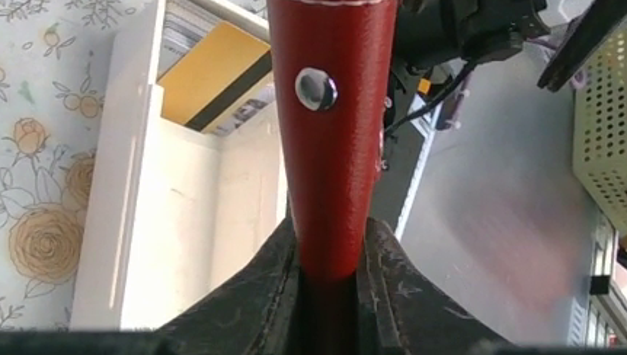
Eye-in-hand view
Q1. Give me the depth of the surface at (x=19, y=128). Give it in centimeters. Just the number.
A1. 33.1

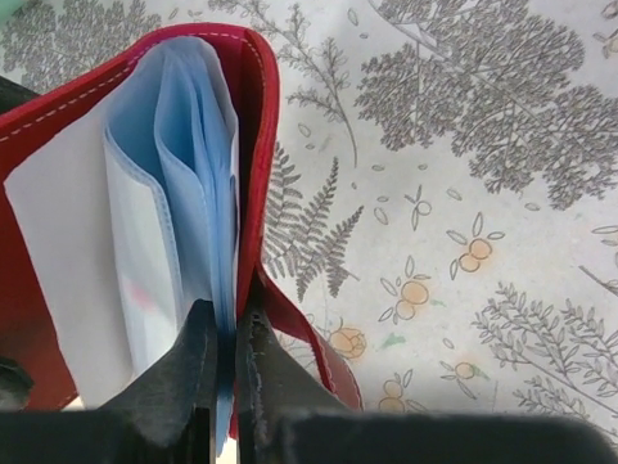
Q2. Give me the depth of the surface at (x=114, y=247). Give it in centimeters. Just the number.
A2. 14.1

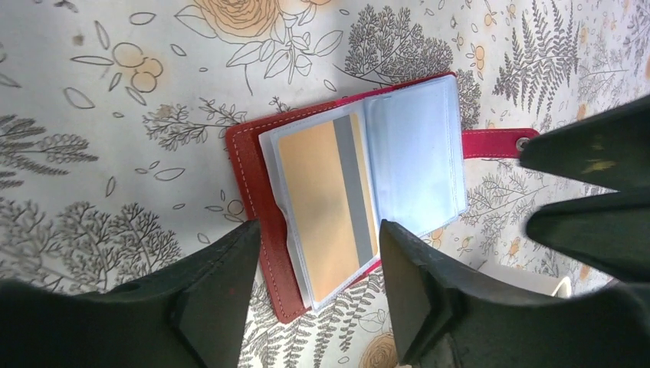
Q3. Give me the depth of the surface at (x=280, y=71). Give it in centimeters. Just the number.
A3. 15.2

